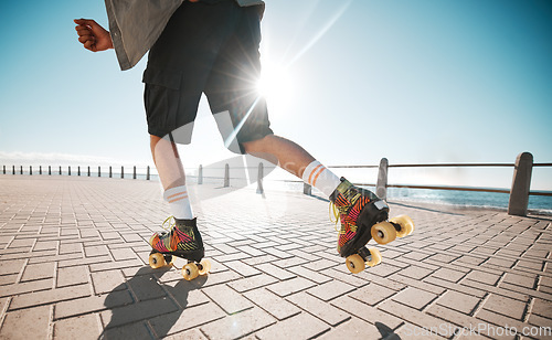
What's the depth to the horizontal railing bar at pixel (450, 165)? 4.111 metres.
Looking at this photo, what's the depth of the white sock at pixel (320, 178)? 1.089 metres.
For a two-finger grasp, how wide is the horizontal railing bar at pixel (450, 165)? 0.044 metres.
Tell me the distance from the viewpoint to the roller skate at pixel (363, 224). 0.978 metres.
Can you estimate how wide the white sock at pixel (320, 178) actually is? 0.079 metres.
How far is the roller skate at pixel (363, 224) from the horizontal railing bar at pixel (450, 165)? 3.753 metres.
